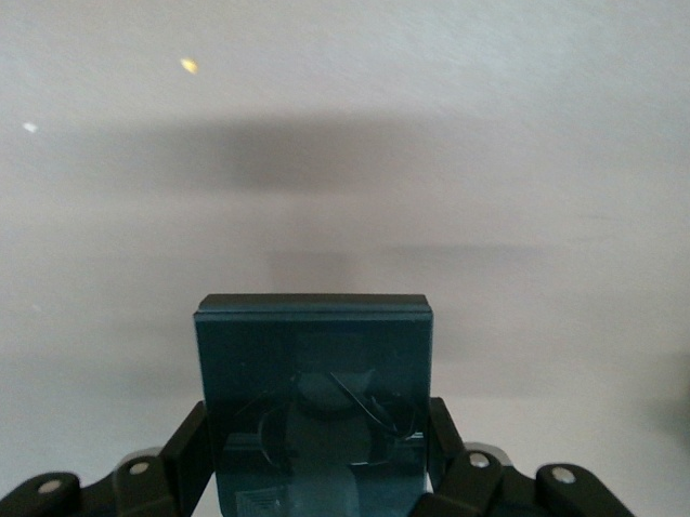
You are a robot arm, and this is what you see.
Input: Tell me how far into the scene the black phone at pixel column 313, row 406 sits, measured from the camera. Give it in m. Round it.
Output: 0.14 m
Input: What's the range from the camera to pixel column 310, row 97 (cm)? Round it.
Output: 18 cm
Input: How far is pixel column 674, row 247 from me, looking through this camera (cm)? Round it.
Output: 19 cm
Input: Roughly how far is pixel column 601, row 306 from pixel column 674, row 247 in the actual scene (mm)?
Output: 41 mm
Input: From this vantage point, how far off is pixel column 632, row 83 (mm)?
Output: 171 mm
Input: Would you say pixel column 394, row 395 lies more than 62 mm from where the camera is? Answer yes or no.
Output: yes
